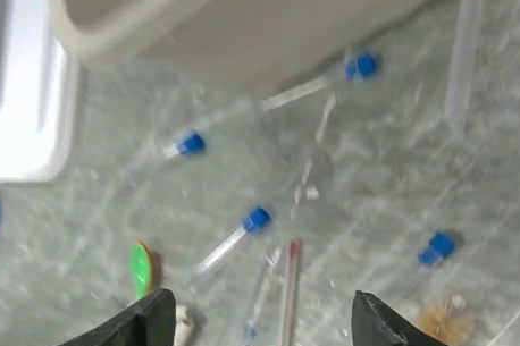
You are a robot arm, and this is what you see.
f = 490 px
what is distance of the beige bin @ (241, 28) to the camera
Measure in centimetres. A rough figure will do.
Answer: Depth: 24 cm.
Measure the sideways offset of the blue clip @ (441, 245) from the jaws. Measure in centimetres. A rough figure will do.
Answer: About 9 cm right, I think.
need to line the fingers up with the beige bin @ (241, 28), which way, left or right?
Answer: Should be left.
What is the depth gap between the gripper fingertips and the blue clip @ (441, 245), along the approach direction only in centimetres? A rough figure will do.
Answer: About 9 cm, forward only.
